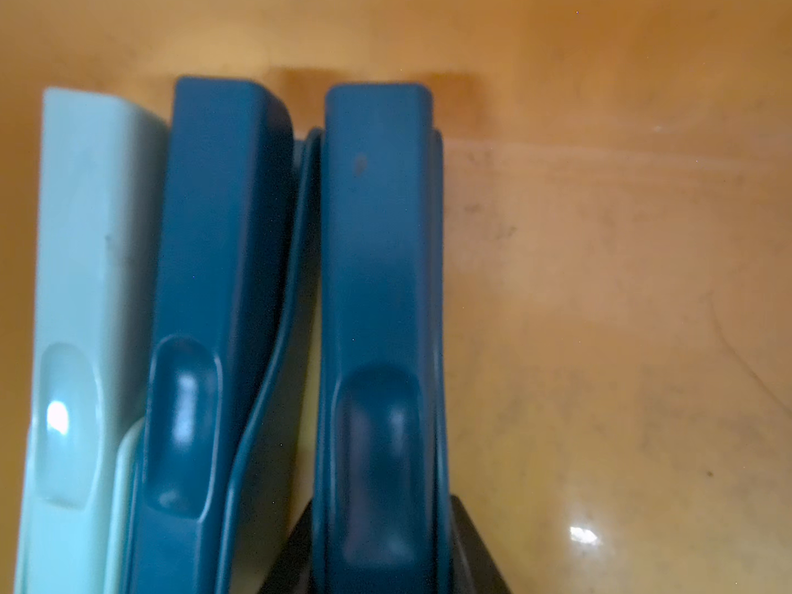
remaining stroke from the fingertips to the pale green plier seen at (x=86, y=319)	0.008 m
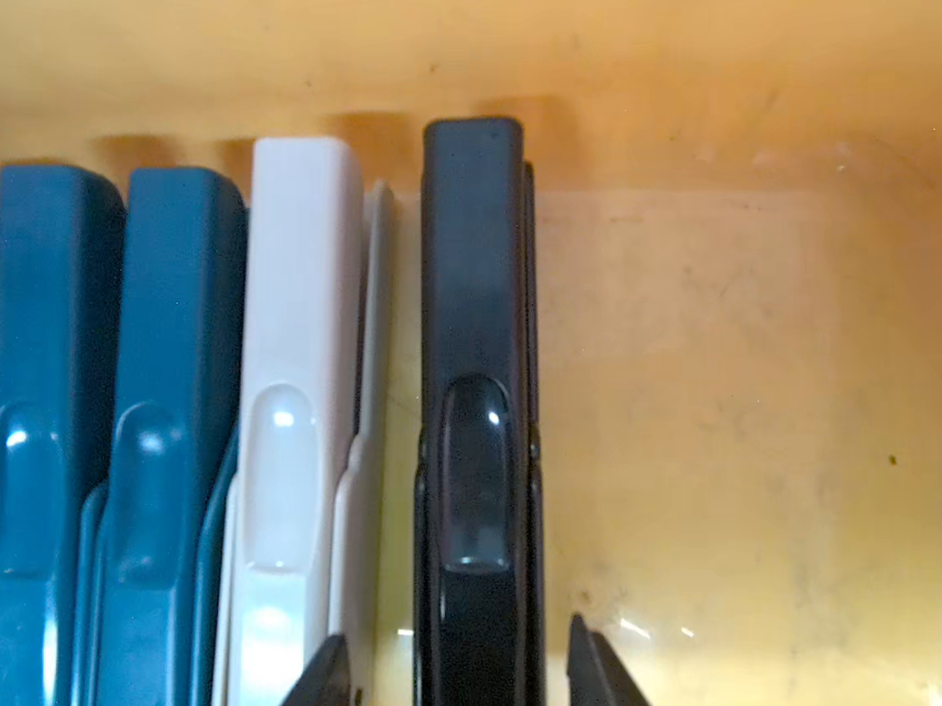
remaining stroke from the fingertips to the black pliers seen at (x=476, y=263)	0.043 m
